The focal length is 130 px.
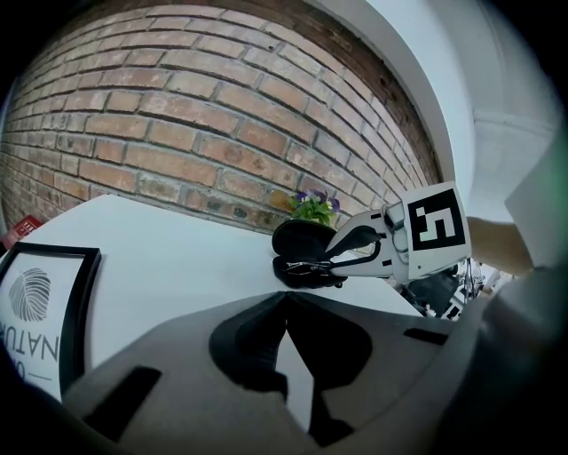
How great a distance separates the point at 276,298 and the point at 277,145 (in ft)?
0.969

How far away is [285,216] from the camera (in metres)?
0.351

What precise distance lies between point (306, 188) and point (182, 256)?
0.995 feet

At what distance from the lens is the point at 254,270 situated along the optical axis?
20.6 cm

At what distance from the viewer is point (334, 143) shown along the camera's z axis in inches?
12.13

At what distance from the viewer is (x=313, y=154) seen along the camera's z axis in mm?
305

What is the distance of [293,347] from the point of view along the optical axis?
0.114 m

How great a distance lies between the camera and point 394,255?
136 mm

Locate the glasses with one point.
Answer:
[307, 264]

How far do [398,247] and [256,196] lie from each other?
0.284 metres

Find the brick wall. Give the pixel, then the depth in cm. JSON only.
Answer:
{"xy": [177, 133], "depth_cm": 19.6}

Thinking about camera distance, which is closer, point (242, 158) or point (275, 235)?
point (275, 235)

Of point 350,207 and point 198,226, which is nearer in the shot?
point 198,226

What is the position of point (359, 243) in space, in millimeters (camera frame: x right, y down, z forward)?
(132, 29, 214)

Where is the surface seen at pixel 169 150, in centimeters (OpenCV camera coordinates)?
(-23.8, -15.6, 20.4)

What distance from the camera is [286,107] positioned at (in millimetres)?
241

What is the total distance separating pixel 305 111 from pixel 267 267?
1.152ft

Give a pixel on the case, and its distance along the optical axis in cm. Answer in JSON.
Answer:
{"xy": [302, 237], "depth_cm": 25.2}

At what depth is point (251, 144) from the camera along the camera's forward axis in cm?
25.6

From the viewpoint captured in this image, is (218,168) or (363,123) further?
(363,123)
